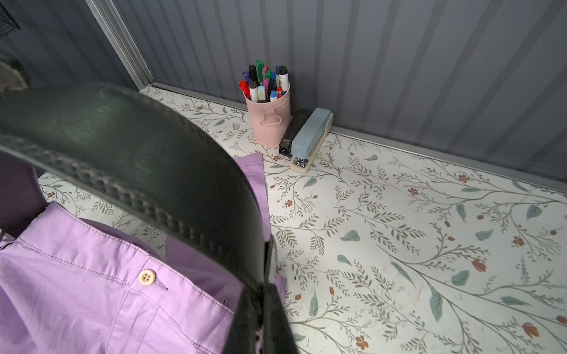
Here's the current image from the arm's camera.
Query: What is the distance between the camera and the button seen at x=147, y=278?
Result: 21.1 cm.
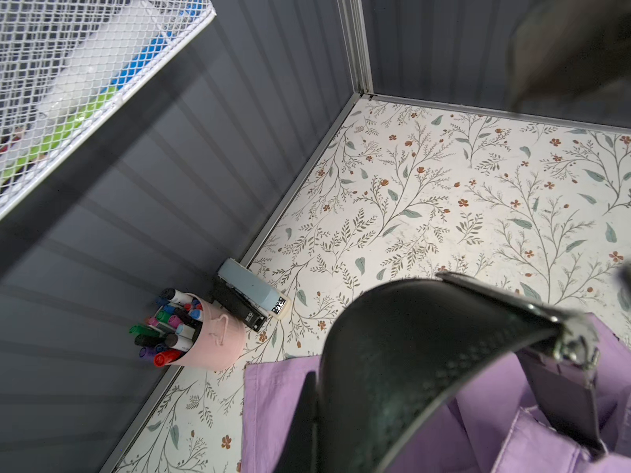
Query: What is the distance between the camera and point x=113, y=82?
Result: 22.7 cm.
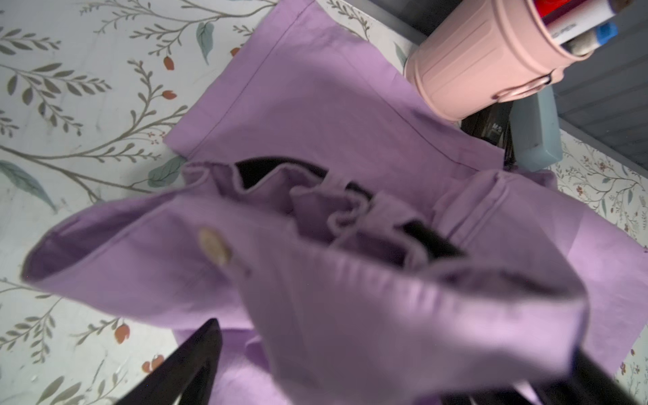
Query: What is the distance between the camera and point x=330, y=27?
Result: 22.4 cm.
